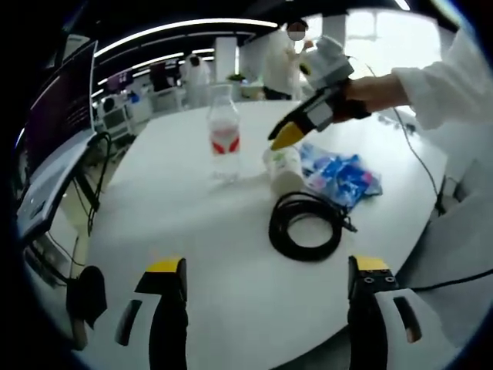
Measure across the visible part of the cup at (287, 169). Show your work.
Actual size ≈ 5.2 cm
Opposite edges: (269, 174), (300, 167)
Apparent size = √((300 - 269)² + (174 - 167)²) = 32 px
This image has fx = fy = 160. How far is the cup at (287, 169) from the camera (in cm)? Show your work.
Distance from the camera = focal length × actual size / apparent size = 160 × 5.2 / 32 = 26.0 cm
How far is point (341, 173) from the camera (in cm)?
28.3
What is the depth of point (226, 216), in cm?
24.2
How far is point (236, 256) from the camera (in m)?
0.19
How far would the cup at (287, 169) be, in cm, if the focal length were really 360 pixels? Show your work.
Distance from the camera = focal length × actual size / apparent size = 360 × 5.2 / 32 = 58.5 cm
